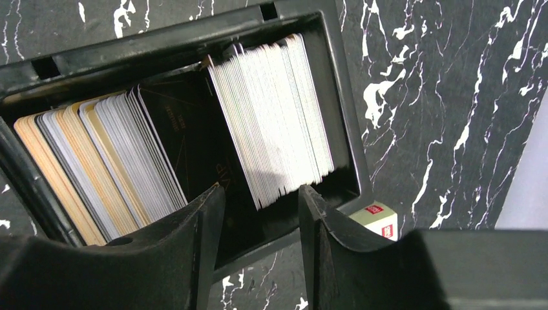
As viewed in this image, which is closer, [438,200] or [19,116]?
[19,116]

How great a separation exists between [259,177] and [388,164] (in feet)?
0.525

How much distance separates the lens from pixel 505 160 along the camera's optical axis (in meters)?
0.330

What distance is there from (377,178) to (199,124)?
179mm

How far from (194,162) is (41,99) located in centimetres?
7.6

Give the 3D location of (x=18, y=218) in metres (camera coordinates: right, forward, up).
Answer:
(-0.160, 0.173, -0.038)

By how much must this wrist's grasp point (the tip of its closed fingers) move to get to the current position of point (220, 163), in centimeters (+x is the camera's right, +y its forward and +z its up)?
(-2.6, 2.6, 1.4)

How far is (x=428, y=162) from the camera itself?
0.286 metres

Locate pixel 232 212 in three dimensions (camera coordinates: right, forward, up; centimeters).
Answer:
(-2.6, 17.1, -3.4)

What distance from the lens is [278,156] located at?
16.1 centimetres

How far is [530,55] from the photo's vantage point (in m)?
0.304

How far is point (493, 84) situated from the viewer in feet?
0.966

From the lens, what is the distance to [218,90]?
14.2 centimetres

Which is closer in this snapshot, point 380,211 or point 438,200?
point 380,211

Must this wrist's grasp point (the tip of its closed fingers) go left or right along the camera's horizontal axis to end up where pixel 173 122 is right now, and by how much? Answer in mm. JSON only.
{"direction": "left", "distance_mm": 49}

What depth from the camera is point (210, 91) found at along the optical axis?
5.77 inches

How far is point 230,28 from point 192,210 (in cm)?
7.9

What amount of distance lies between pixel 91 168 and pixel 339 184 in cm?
13.8

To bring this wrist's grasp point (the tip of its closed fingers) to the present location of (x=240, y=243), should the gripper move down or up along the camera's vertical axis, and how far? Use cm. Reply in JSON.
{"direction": "down", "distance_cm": 2.9}

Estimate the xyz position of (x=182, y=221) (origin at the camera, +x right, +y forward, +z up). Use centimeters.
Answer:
(-3.1, 9.3, -2.1)

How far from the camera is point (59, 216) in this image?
142 millimetres

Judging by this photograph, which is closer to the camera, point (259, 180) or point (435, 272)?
point (435, 272)

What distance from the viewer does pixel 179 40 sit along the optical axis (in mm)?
116

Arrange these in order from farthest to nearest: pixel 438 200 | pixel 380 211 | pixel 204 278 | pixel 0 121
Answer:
pixel 438 200 > pixel 380 211 > pixel 0 121 > pixel 204 278

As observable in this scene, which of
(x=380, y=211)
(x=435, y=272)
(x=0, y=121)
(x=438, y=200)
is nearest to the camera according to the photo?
(x=435, y=272)

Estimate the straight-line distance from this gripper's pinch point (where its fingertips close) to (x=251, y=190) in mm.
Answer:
11

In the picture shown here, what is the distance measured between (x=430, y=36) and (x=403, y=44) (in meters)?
0.032
